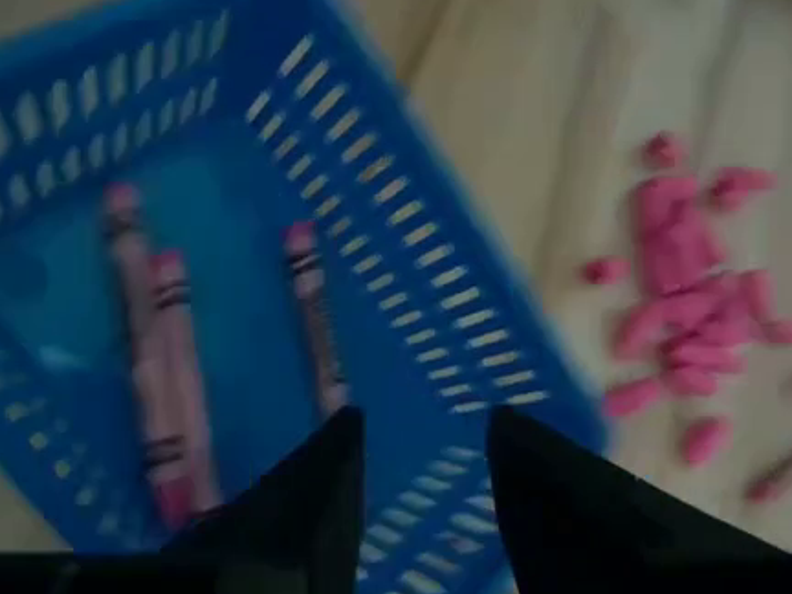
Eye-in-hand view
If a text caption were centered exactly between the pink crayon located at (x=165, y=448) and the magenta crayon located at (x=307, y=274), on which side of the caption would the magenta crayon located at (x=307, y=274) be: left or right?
right
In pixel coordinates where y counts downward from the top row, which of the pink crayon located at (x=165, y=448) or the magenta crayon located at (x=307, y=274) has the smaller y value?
the magenta crayon
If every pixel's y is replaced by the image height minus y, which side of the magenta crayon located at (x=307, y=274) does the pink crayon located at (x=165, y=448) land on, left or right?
left
